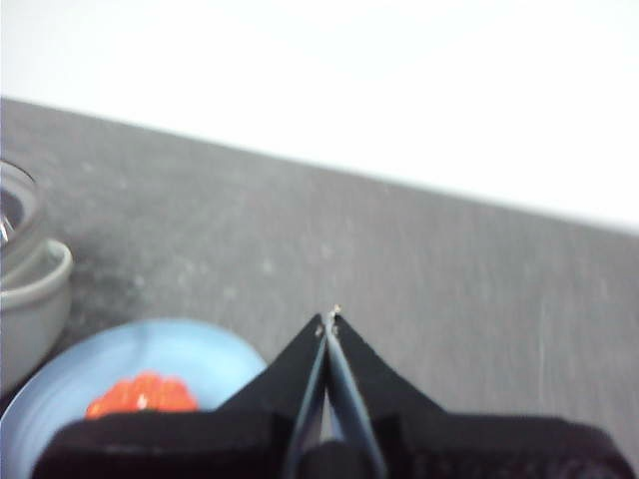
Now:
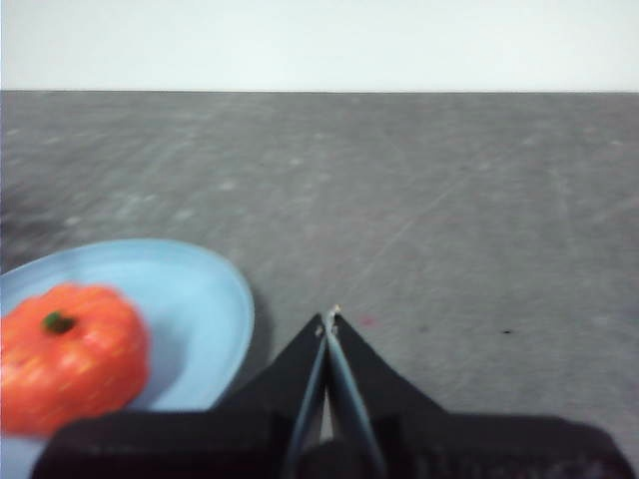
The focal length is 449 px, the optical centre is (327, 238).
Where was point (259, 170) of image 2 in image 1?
[295, 254]
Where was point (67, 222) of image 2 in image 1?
[136, 281]
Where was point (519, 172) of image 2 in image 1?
[512, 302]
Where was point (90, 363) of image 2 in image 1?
hidden
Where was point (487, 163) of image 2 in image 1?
[487, 286]
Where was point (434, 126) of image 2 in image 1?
[450, 234]
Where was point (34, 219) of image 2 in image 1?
[108, 272]
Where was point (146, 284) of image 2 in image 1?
[197, 362]
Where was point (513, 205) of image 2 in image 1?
[500, 337]
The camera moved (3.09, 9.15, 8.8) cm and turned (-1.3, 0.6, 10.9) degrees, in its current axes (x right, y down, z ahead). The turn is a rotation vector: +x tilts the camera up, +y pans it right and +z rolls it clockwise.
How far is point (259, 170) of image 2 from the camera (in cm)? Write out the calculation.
Match in image 1: (295, 254)
Lens distortion: small
Corrected for the turn = (295, 254) rotated by (1.3, -0.6, -10.9) degrees = (293, 250)
Parallax in y = 250 - 170 = 80 px
Pixels from centre = 250 - 238 = 12 px
Depth = (focal length * move down - pixels from centre * move ahead) / parallax = (449 * 9.15 - 12 * 8.8) / 80 = (4108.35 - 105.6) / 80 = 4002.75 / 80 = 50.0 cm
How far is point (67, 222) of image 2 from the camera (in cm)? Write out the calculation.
Match in image 1: (136, 281)
Lens distortion: small
Corrected for the turn = (136, 281) rotated by (1.3, -0.6, -10.9) degrees = (142, 307)
Parallax in y = 307 - 222 = 85 px
Pixels from centre = 307 - 238 = 69 px
Depth = (focal length * move down - pixels from centre * move ahead) / parallax = (449 * 9.15 - 69 * 8.8) / 85 = (4108.35 - 607.2) / 85 = 3501.15 / 85 = 41.2 cm
